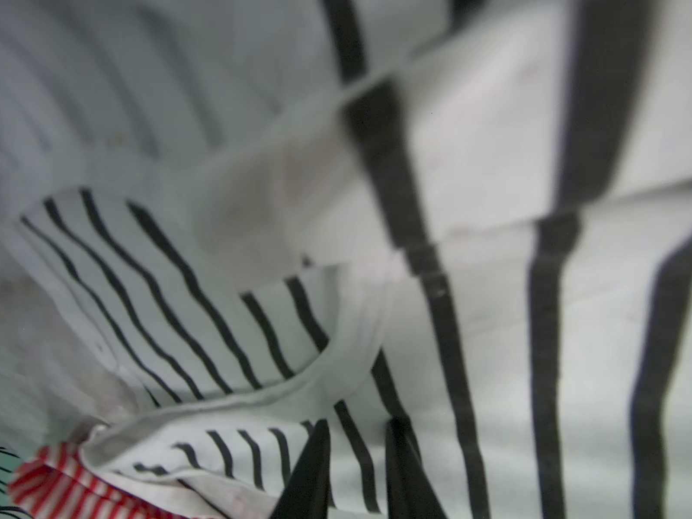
In terms of distance to the camera, which is greater: point (199, 443) or point (290, 335)? Tell me briefly. Point (199, 443), by depth.
Compute the depth of point (118, 355) in camera coordinates. Tell me briefly. Estimated at 13.2 cm.
Which lies at a shorter distance from the camera: point (481, 420) or point (129, 475)? Answer in a sentence. Point (481, 420) is closer to the camera.
At what distance from the camera does point (392, 390) appear? Answer in a sentence. It's about 8.3 cm away.
How far from the camera would you say point (339, 414) is? Answer in a sentence. The depth is 9.4 cm.
